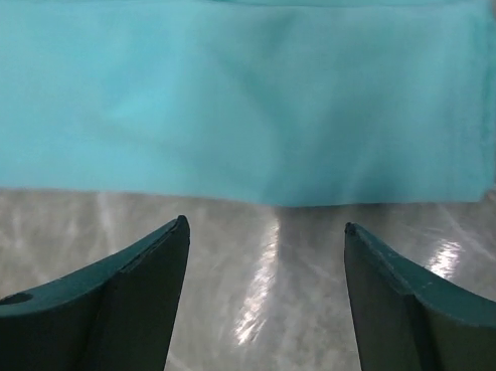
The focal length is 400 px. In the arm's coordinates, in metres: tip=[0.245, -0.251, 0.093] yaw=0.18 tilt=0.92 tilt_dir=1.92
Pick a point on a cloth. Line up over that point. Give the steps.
Cloth: at (324, 73)
Spot straight below the gripper: (301, 219)
Gap right in the image ≈ 0.014 m
Gap up in the image ≈ 0.081 m
Image right, in the arm's axes = (cos(yaw), sin(yaw)) = (cos(0.18), sin(0.18)) = (0.984, 0.179)
Image up, in the arm's axes = (-sin(yaw), cos(yaw)) = (-0.179, 0.984)
Move = gap right × image right + gap up × image up = 0.014 × (0.984, 0.179) + 0.081 × (-0.179, 0.984) = (-0.001, 0.082) m
Target = tip + move = (0.245, -0.251) + (-0.001, 0.082) = (0.244, -0.169) m
Distance to move = √((-0.001)² + 0.082²) = 0.082 m
Lined up already (within 0.02 m)? 0.082 ≥ 0.02, so no
